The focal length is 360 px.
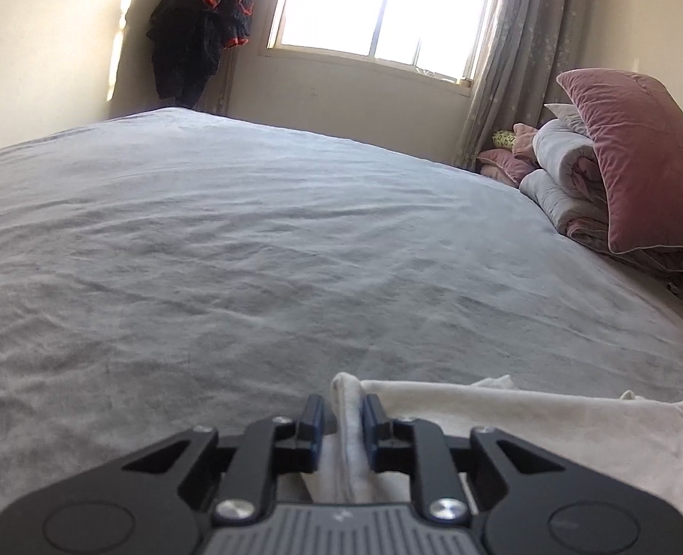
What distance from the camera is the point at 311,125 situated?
235.5 cm

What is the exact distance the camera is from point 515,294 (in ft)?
1.231

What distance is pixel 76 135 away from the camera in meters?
0.789

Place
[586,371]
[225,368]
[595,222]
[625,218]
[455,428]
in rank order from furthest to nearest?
[595,222], [625,218], [586,371], [225,368], [455,428]

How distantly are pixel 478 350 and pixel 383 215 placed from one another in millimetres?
297

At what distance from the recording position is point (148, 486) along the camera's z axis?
0.187 ft

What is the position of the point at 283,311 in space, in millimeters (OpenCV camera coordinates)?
(-40, 24, 249)

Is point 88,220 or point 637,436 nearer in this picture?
point 637,436

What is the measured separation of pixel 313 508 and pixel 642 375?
40.9 cm

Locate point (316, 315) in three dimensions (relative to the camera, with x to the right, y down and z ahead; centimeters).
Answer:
(-1.7, 2.7, 25.4)

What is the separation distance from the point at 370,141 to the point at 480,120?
0.751m

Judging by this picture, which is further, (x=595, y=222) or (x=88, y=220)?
(x=595, y=222)

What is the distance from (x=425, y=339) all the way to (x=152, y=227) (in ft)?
0.915

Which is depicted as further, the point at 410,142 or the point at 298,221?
the point at 410,142

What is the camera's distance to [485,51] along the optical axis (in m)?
1.884

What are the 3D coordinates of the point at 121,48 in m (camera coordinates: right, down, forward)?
(-1.309, -1.439, 1.560)

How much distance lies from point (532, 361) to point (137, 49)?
8.264 feet

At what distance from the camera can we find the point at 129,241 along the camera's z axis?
29.6cm

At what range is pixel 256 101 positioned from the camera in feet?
7.592

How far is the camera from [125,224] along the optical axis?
1.065ft

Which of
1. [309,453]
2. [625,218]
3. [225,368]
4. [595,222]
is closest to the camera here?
[309,453]

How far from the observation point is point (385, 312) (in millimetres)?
279

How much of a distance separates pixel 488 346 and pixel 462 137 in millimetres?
2184
